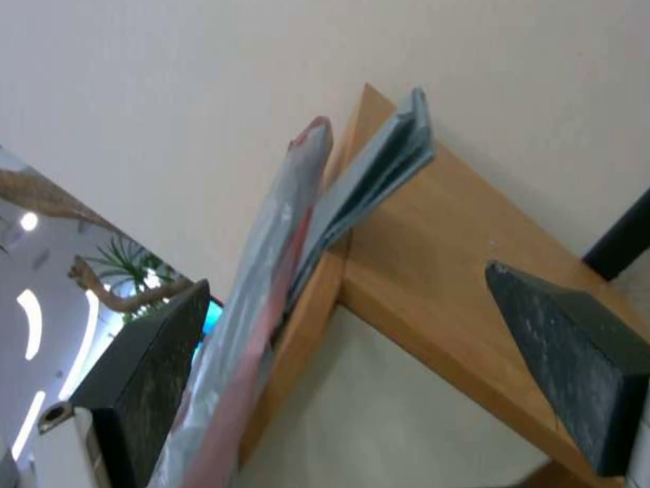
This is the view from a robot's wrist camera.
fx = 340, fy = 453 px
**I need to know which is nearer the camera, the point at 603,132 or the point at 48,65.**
point at 603,132

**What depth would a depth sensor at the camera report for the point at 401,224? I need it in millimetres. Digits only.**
259

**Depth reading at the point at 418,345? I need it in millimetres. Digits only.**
197

